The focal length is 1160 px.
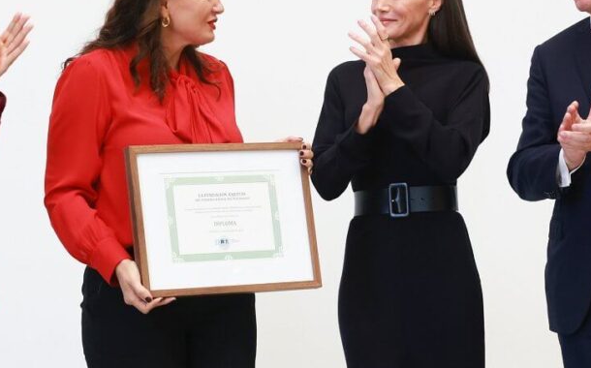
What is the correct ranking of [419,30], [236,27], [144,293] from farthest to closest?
[236,27] → [419,30] → [144,293]

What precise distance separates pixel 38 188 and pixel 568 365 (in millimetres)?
1920

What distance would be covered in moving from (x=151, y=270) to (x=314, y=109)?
6.19 ft

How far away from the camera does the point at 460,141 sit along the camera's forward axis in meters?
2.81

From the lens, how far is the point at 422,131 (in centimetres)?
274

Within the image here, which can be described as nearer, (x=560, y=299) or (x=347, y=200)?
(x=560, y=299)

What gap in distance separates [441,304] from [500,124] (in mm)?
1923

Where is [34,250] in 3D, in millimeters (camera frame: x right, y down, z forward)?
(-895, 227, 3958)

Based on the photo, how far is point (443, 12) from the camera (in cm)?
297

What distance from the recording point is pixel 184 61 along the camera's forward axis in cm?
282

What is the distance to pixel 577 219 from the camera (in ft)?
9.32

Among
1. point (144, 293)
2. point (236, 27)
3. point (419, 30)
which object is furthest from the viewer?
point (236, 27)

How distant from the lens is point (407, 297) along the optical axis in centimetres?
281

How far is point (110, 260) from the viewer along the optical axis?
2492 mm

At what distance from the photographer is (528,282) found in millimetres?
4639

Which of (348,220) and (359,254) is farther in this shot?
(348,220)

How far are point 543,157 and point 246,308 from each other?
0.81 meters

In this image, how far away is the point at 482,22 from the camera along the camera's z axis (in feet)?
15.0

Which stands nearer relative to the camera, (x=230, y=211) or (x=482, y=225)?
(x=230, y=211)

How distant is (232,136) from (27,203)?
138 cm

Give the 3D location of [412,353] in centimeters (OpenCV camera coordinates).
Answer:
(28, 41, 280)

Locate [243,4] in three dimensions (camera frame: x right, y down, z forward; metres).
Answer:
(-0.19, -0.66, 4.21)

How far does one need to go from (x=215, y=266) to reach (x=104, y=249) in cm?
26
